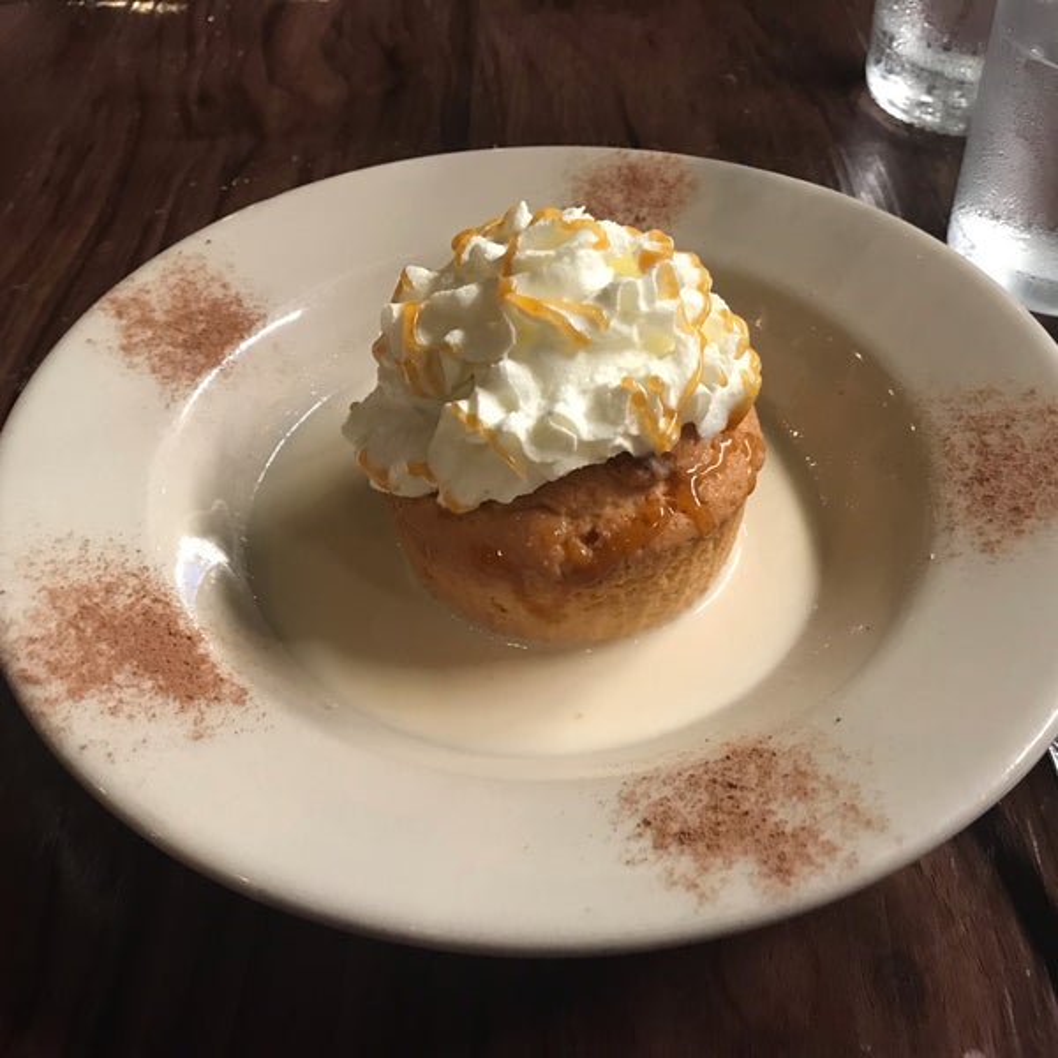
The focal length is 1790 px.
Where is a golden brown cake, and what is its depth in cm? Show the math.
Pixel: (563, 425)
Edges: (521, 203), (595, 640)
Apparent span = √((595 - 521)² + (640 - 203)²) = 443 px
Physical span ≈ 9.8 cm
Depth = focal length · physical span / apparent span = 1790 · 9.8 / 443 = 39.6 cm
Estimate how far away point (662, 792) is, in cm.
33.9
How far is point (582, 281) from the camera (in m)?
0.39
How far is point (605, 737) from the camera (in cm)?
39.0
